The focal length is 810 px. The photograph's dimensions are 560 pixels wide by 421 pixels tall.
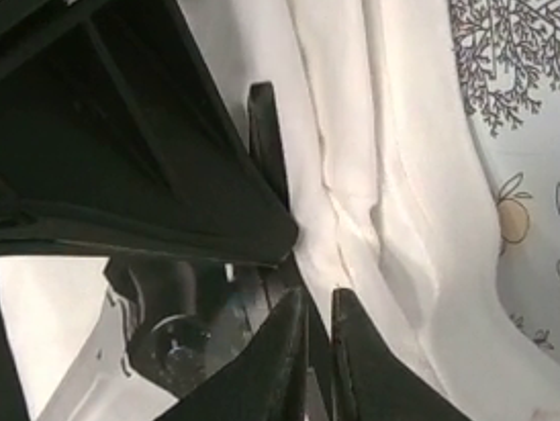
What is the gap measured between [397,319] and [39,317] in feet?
0.49

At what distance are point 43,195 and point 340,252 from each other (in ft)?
0.26

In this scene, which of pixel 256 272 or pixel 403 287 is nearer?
pixel 403 287

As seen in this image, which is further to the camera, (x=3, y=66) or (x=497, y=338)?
(x=497, y=338)

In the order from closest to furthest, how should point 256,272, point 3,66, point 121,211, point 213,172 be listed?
point 3,66, point 121,211, point 213,172, point 256,272

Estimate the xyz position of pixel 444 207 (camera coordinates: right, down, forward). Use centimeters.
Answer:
(3.9, -0.1, 18.8)

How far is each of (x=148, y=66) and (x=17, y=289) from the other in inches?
5.73

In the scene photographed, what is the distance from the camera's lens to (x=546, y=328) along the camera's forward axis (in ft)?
0.57

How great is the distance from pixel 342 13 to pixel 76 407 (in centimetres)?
17.2

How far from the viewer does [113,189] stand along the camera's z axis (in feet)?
0.57

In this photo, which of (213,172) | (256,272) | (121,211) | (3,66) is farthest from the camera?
(256,272)

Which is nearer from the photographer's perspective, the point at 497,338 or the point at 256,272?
the point at 497,338

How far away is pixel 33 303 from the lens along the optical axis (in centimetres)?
29.7

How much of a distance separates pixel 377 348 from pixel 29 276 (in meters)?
0.21

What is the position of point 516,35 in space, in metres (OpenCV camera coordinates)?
(0.051, -0.038, 0.171)

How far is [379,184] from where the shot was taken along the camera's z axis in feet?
0.66

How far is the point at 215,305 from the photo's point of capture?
23.8 cm

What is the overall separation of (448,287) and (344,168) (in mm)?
41

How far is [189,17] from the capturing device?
0.24m

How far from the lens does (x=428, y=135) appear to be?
190mm

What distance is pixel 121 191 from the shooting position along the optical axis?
0.577ft

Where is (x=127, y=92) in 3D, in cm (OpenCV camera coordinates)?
(-3.2, -2.5, 17.4)

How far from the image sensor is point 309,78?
21.3cm
